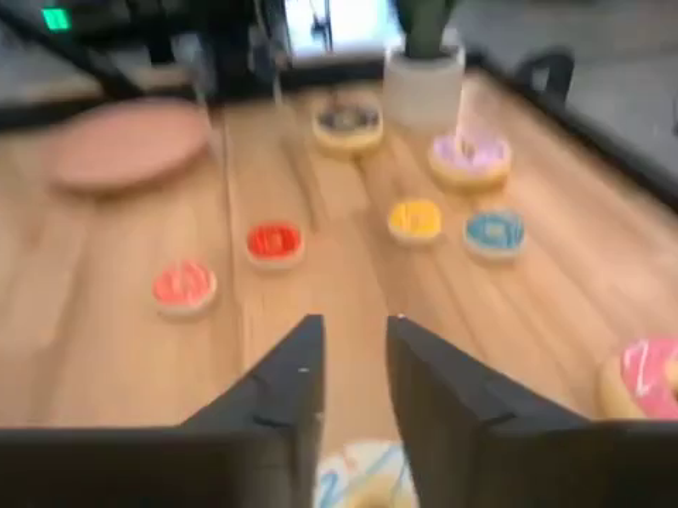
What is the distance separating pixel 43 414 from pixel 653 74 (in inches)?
138.90

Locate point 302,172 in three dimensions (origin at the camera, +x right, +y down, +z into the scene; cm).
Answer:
(-4.0, -8.8, 50.1)

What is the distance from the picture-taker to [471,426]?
0.07m

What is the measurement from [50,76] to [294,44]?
39.1 cm

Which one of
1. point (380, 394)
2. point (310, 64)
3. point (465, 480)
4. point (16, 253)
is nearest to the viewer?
point (465, 480)

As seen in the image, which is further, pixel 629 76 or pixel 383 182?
pixel 629 76

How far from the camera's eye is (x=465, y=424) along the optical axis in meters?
0.07

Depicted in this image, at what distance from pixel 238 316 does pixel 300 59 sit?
47.4 cm

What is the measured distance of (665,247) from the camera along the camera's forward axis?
391 mm

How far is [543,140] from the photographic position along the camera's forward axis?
0.54 metres

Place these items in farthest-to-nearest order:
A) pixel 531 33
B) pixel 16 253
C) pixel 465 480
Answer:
pixel 531 33
pixel 16 253
pixel 465 480

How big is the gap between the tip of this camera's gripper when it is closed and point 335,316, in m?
0.23

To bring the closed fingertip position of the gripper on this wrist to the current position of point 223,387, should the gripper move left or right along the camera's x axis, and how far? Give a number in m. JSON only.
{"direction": "left", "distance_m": 0.082}

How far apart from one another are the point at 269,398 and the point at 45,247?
44.0 cm

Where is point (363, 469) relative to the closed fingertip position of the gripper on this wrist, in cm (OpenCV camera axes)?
(0.8, 10.1, 14.7)

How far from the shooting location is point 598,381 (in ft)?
0.93

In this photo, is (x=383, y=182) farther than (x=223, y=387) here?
Yes

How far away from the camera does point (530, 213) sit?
43.2 centimetres

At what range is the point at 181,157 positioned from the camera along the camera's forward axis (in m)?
0.51

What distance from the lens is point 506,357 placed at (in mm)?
312

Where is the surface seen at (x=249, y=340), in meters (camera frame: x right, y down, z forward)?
(-0.065, 0.062, 0.327)

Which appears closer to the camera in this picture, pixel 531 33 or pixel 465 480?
pixel 465 480

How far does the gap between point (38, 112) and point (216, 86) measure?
0.812 feet

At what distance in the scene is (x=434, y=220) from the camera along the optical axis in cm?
39.8

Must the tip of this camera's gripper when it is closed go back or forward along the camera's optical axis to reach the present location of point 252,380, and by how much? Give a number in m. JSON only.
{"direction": "back", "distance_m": 0.038}

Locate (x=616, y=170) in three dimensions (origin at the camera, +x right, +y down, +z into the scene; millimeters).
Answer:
(284, -86, 482)

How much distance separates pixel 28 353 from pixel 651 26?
14.686 ft
